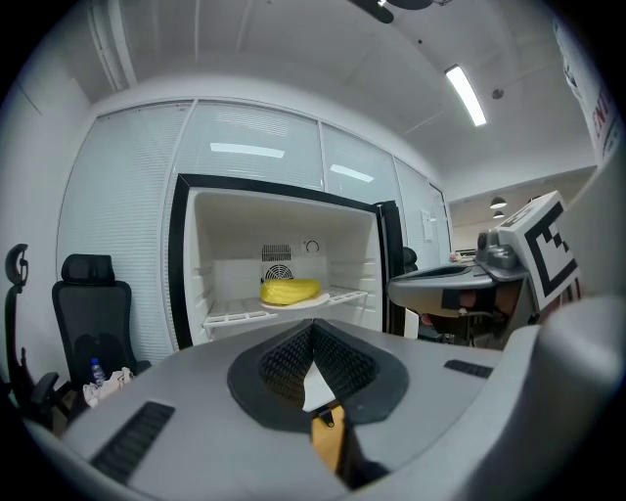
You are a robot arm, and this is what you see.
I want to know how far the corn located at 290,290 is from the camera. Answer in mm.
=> 260
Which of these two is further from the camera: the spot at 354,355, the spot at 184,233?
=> spot at 184,233
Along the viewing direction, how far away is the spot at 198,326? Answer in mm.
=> 153
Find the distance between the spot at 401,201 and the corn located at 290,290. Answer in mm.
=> 1828
